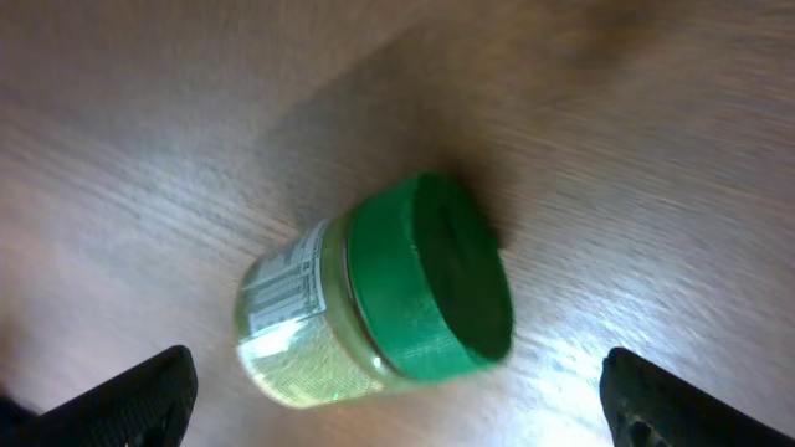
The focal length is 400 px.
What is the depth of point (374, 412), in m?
0.236
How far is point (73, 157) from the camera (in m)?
0.237
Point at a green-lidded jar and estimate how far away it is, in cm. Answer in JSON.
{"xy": [374, 311], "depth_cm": 11.6}
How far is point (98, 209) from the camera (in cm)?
24.9
